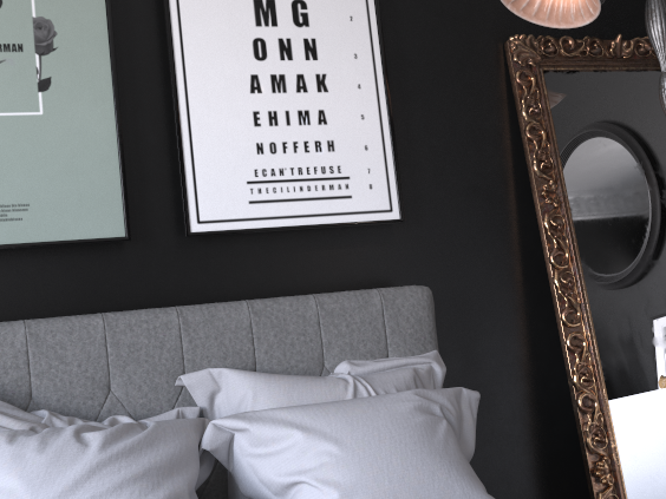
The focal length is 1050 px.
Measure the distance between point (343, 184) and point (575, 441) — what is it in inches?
50.3

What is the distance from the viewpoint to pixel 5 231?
3071mm

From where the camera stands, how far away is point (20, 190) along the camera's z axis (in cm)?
310

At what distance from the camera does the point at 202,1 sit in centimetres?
342

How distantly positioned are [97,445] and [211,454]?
1.38 ft

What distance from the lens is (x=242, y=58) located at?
3456mm

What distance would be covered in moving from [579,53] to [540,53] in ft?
0.62

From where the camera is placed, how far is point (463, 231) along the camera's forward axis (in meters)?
3.80

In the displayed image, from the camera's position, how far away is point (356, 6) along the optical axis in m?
3.66

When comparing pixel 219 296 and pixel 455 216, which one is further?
pixel 455 216

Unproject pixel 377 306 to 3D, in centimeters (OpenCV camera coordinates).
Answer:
(14, 18, 344)

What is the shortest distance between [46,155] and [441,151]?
1.42m

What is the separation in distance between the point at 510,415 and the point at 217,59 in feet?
5.31

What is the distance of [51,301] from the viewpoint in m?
3.16

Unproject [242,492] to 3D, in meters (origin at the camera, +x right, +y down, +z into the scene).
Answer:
(-0.24, 0.65, 2.83)

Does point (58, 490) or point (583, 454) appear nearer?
point (58, 490)

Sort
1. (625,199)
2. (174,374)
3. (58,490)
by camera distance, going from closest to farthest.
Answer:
(58,490) → (174,374) → (625,199)

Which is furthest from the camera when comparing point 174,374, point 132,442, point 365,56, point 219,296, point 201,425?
point 365,56

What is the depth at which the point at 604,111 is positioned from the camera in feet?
13.3

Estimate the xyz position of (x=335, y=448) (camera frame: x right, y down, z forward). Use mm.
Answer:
(5, 510, 2724)

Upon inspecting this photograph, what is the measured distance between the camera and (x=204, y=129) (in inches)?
133

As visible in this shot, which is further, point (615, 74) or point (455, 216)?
point (615, 74)

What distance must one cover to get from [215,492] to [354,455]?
61cm
